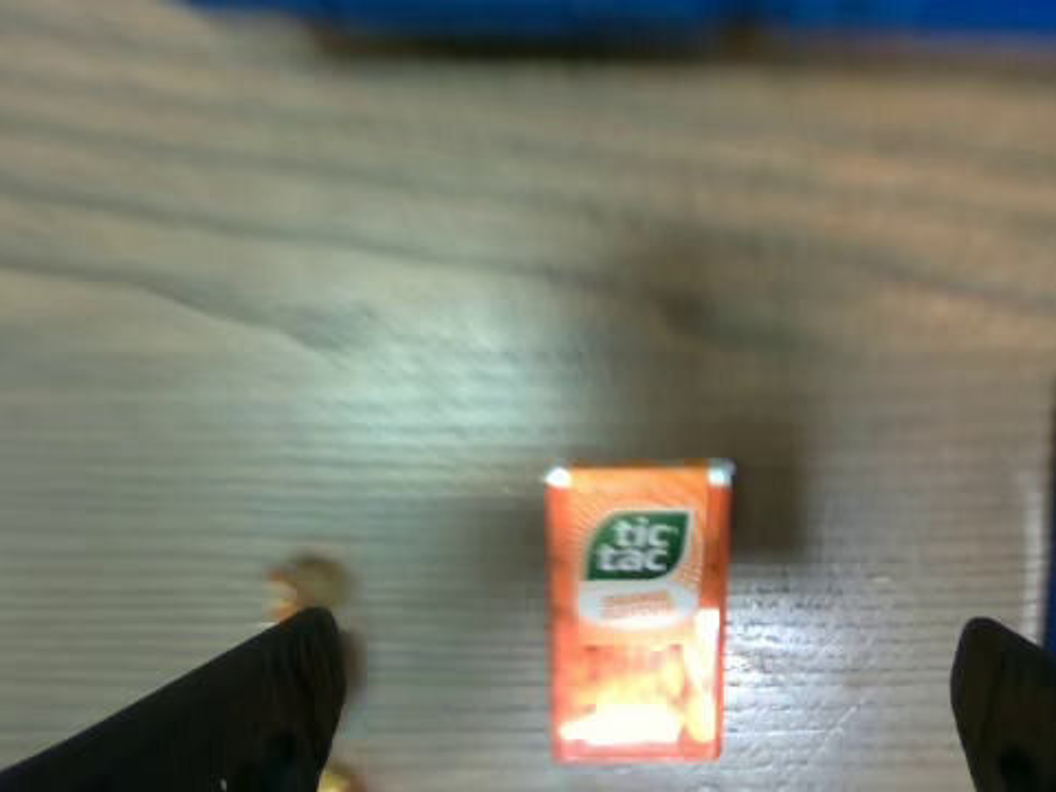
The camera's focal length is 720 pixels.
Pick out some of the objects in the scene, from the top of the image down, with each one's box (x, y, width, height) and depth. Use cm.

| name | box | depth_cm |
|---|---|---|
| orange tic tac box | [546, 460, 187, 301] | 14.5 |
| small brown object | [266, 552, 88, 68] | 15.7 |

